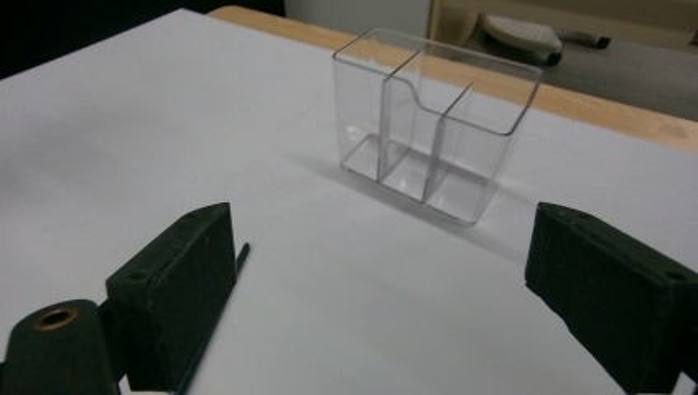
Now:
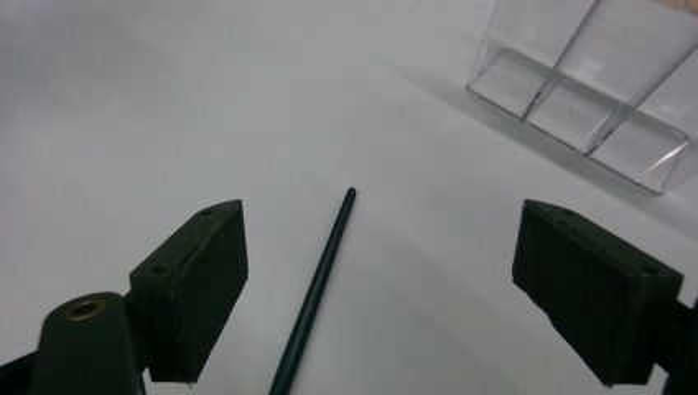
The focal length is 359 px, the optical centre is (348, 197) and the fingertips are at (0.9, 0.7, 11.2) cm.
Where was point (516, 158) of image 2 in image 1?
[374, 210]
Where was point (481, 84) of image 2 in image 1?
[350, 160]
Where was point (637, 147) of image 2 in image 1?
[457, 192]
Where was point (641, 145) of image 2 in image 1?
[459, 191]
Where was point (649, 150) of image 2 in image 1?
[465, 193]
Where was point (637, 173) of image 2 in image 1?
[457, 211]
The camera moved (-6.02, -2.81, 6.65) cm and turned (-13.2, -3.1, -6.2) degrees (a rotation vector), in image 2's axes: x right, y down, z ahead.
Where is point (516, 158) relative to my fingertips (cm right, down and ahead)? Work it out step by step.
Same point in image 1: (374, 210)
Lens distortion: small
Corrected for the turn = (374, 210) rotated by (13.2, 3.1, 6.2) degrees = (397, 130)
Parallax in x = 397 - 516 = -119 px
Pixels from centre = 397 - 348 = 49 px
Depth = (focal length · move right - pixels from centre · move ahead) / parallax = (359 · (-6.02) - 49 · 6.65) / (-119) = (-2161.18 - 325.85) / (-119) = -2487.03 / (-119) = 20.9 cm
Right of the camera = (x - centre x) · depth / focal length = (516 - 348) · 20.9 / 359 = 9.8 cm
Down from the camera = (y - centre y) · depth / focal length = (158 - 197) · 20.9 / 359 = -2.3 cm
Offset = (right, down, depth) - fingertips = (9.8, -2.3, 20.9) - (0.9, 0.7, 11.2) = (8.9, -3.0, 9.7) cm
Between the fingers? no
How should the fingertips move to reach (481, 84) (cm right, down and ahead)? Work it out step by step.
Same point in image 1: (350, 160)
Lens distortion: small
Corrected for the turn = (350, 160) rotated by (13.2, 3.1, 6.2) degrees = (379, 74)
Parallax in x = 379 - 481 = -102 px
Pixels from centre = 379 - 348 = 31 px
Depth = (focal length · move right - pixels from centre · move ahead) / parallax = (359 · (-6.02) - 31 · 6.65) / (-102) = (-2161.18 - 206.15) / (-102) = -2367.33 / (-102) = 23.2 cm
Right of the camera = (x - centre x) · depth / focal length = (481 - 348) · 23.2 / 359 = 8.6 cm
Down from the camera = (y - centre y) · depth / focal length = (84 - 197) · 23.2 / 359 = -7.3 cm
Offset = (right, down, depth) - fingertips = (8.6, -7.3, 23.2) - (0.9, 0.7, 11.2) = (7.7, -8.0, 12.0) cm
Between the fingers? no
